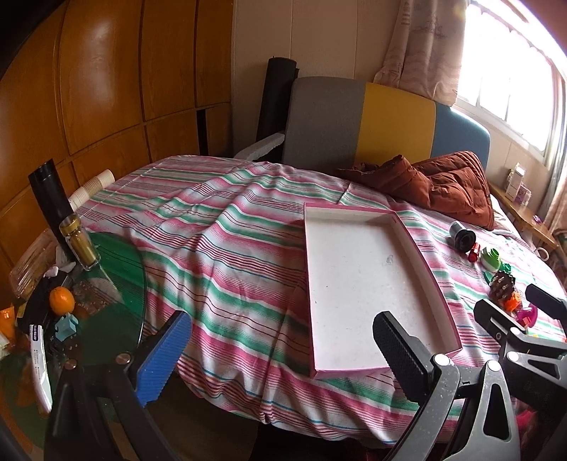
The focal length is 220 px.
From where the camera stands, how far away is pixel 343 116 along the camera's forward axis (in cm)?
89.8

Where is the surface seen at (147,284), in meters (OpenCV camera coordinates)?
(-0.197, 0.055, 0.275)

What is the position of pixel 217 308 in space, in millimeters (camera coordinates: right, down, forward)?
(-79, 75, 255)

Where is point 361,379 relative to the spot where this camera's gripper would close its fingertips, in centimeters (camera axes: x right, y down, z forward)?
(8.5, 10.4, 5.6)

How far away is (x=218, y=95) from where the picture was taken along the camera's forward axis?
1.101 meters

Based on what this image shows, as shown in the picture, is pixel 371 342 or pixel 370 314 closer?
pixel 371 342

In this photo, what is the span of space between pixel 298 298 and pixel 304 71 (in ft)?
4.363

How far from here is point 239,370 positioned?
7.77 inches

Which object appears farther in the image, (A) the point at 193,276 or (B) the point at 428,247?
(B) the point at 428,247

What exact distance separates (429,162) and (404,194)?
1.179 ft

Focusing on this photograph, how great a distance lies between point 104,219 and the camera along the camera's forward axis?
1.333 ft

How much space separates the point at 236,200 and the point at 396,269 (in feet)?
1.095

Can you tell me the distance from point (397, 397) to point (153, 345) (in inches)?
9.36

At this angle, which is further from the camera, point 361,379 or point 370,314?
point 370,314

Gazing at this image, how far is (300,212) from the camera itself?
43.0cm

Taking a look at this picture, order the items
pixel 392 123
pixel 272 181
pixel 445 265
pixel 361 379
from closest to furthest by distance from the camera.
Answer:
1. pixel 361 379
2. pixel 445 265
3. pixel 272 181
4. pixel 392 123

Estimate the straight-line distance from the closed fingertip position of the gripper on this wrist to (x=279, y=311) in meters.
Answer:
0.131

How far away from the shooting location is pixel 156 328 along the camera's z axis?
0.227 m

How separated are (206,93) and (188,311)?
4.219 ft

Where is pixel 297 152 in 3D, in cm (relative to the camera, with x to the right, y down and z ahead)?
(8.5, -50.1, 106.8)

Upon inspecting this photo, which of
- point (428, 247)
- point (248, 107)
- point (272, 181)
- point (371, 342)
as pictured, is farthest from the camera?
point (248, 107)

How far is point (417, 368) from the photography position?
61 millimetres

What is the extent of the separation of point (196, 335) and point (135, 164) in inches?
34.97

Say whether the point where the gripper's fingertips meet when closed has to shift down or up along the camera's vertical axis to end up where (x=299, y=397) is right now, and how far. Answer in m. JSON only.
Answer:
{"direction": "down", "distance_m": 0.114}

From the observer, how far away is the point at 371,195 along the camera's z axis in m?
0.504

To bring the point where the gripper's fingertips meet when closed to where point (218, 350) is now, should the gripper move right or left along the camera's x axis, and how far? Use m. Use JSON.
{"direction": "left", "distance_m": 0.069}

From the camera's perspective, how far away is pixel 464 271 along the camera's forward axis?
12.47 inches
